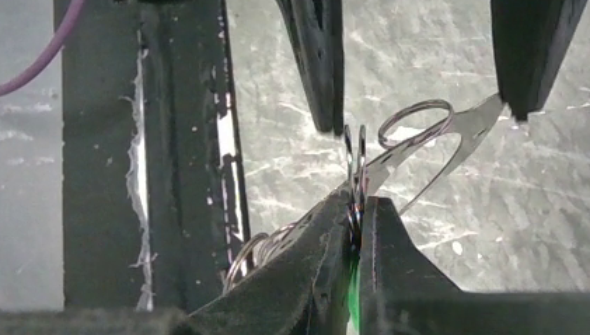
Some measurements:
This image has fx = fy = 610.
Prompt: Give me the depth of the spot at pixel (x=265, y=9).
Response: It's 46.6 cm away.

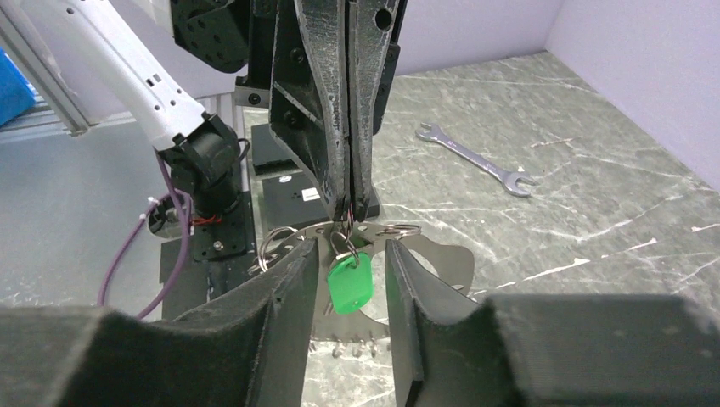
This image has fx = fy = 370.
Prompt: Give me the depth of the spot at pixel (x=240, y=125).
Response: It's 68.4 cm away.

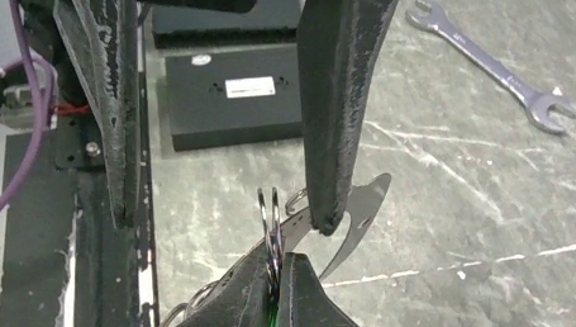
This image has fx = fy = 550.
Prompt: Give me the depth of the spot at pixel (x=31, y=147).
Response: It's 47.3 cm away.

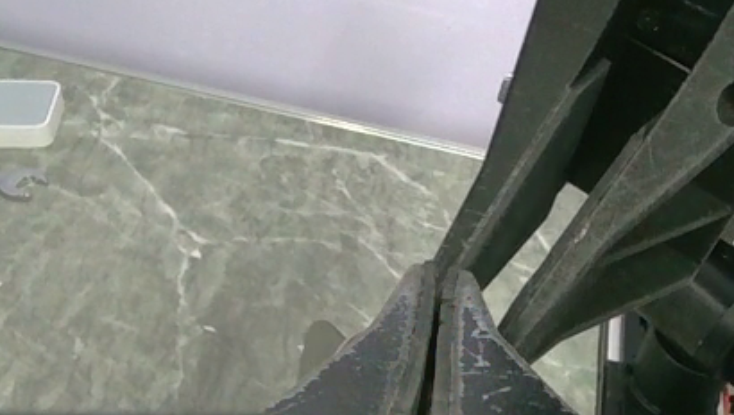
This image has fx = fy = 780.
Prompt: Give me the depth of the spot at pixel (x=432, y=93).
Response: It's 76.8 cm away.

